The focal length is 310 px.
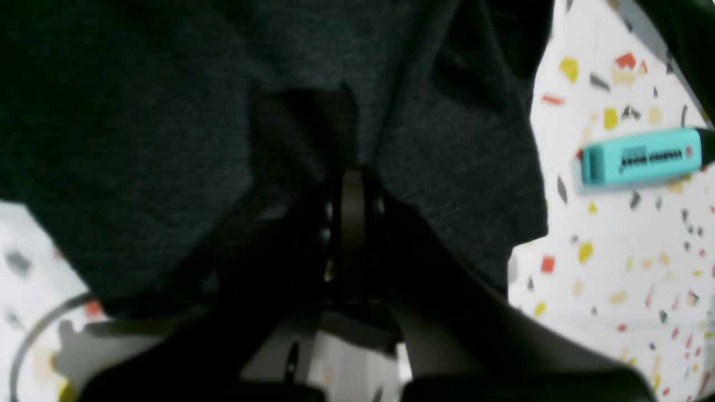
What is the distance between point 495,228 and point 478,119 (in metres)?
0.046

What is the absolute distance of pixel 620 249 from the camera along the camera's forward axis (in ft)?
0.521

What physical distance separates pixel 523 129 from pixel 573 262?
0.073 m

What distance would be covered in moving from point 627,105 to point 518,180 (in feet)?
0.236

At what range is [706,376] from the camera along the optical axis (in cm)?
20.5

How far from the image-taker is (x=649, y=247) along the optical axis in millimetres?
166

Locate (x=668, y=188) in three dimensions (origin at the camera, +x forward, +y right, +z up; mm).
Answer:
(165, 169, 7)

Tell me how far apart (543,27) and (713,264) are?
197 millimetres

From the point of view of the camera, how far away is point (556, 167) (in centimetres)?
13.6

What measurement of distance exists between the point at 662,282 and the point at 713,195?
0.064 metres

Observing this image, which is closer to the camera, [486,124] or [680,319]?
[486,124]

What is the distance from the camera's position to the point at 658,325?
0.589ft

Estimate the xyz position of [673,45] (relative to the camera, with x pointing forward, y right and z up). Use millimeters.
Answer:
(150, 158, 78)

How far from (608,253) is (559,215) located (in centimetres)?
4.3

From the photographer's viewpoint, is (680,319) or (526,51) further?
(680,319)

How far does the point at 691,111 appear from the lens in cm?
16.3

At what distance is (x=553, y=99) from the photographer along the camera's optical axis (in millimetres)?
130

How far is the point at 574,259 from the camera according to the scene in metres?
0.149

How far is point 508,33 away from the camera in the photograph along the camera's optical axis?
0.123m

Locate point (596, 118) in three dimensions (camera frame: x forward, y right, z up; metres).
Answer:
(0.139, 0.109, 0.038)
